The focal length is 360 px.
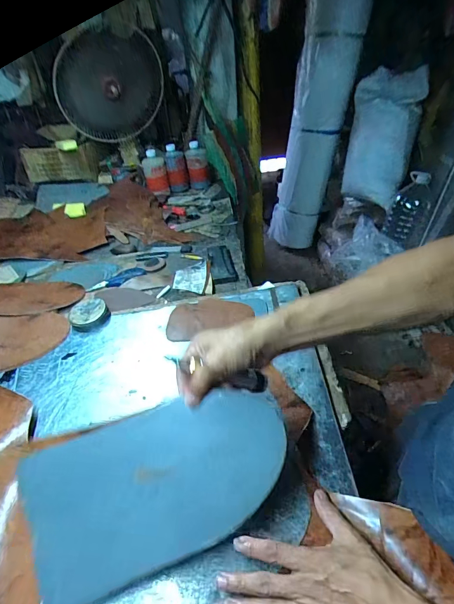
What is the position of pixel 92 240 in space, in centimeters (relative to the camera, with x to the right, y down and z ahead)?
(-38.8, -17.8, 103.8)

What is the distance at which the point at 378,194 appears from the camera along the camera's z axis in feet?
6.20

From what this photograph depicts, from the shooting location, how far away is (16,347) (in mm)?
703

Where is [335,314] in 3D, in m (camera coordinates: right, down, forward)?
(0.117, 0.014, 0.390)

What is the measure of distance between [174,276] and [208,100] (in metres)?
0.69

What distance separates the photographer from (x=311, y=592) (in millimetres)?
338

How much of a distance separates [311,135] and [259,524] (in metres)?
2.02

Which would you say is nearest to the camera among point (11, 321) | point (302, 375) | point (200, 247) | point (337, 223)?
point (302, 375)

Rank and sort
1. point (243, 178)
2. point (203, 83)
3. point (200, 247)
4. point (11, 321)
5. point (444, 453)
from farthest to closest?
point (243, 178)
point (203, 83)
point (200, 247)
point (11, 321)
point (444, 453)

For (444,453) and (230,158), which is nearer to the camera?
(444,453)

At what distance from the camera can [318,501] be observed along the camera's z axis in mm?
411

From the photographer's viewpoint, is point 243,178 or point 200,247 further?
point 243,178

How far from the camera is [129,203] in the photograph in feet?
3.71

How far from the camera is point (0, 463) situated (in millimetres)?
497

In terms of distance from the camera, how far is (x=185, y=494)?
0.39 metres

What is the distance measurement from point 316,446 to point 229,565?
0.17 meters

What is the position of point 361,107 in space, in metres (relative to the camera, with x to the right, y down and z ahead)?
(0.661, -0.962, 1.780)

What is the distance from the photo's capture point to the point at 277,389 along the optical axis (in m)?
0.55

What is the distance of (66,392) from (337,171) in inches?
83.26

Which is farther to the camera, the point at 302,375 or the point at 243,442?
the point at 302,375

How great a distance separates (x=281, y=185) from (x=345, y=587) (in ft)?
7.05

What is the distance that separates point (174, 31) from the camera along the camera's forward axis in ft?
4.46

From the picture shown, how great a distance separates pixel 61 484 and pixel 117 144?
3.982ft
